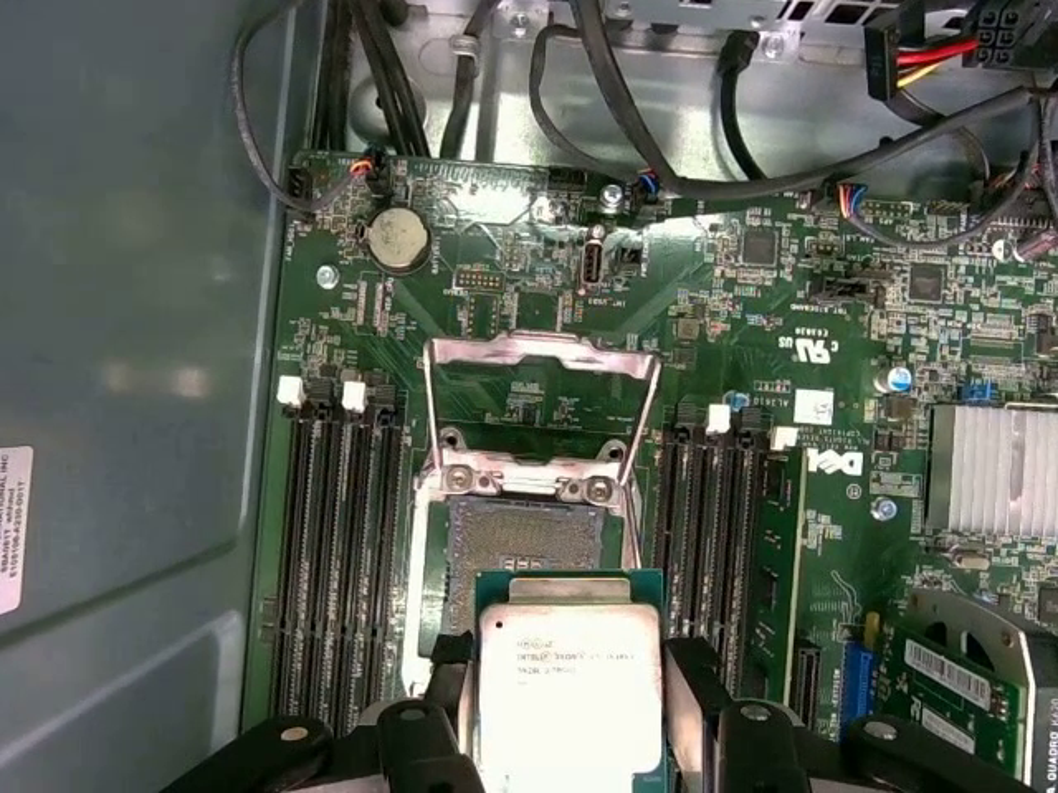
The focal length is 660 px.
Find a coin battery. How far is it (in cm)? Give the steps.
Position in the image: (397, 242)
Edges: (377, 259), (419, 216)
Span in pixels = sqrt((419 - 377)^2 + (259 - 216)^2) = 60 px
Physical span: about 2.0 cm
Depth = focal length * physical span / span in pixels = 660 * 2.0 / 60 = 22.0 cm
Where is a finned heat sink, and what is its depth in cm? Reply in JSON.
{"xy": [992, 470], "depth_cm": 20.9}
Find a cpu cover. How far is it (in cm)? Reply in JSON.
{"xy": [538, 344], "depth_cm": 16.7}
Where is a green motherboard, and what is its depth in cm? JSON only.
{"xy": [495, 280], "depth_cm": 22.3}
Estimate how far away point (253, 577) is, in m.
0.220
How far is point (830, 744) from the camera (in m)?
0.106
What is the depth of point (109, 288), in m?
0.138
